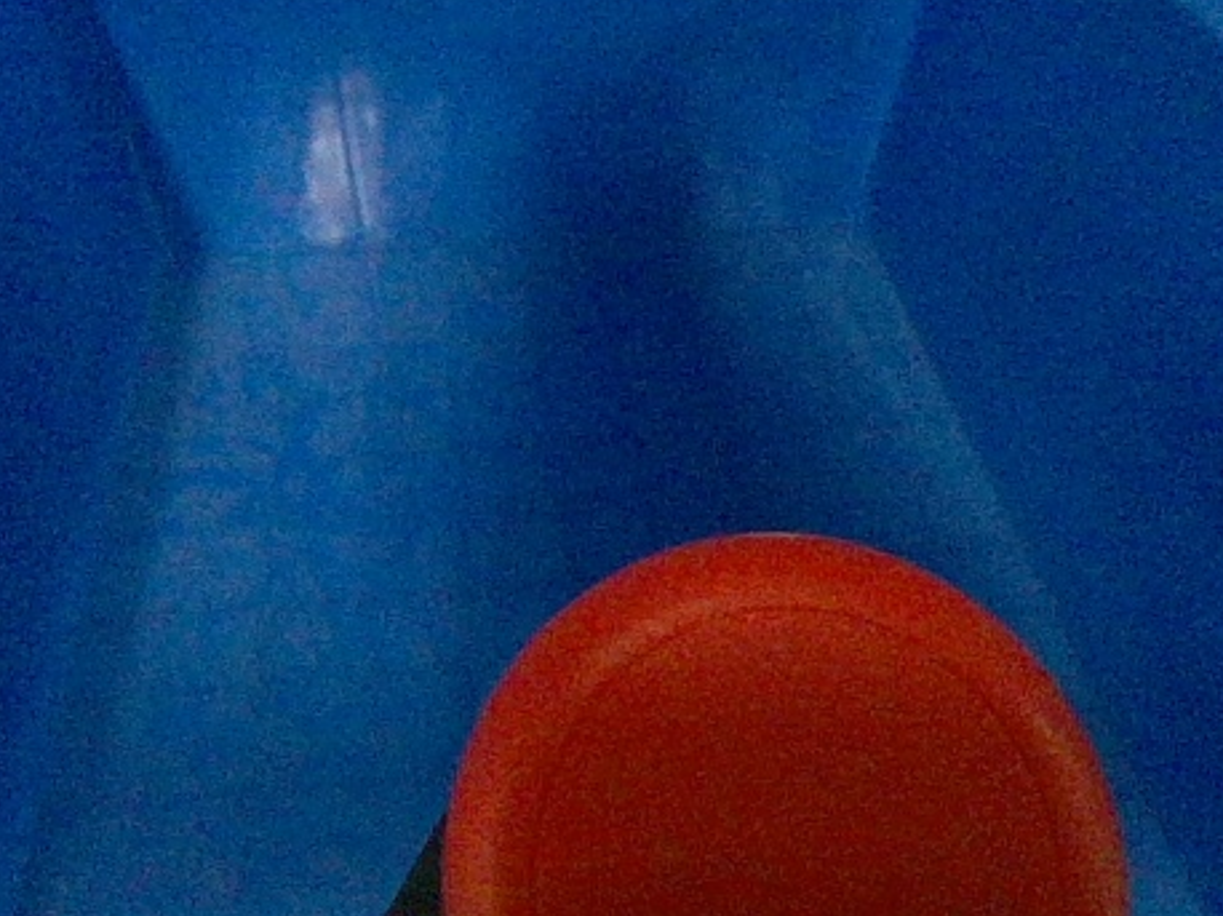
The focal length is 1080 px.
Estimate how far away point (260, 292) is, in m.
0.45
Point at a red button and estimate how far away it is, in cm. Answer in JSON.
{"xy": [789, 834], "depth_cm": 6.4}
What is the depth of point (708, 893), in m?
0.06
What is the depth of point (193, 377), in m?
0.42
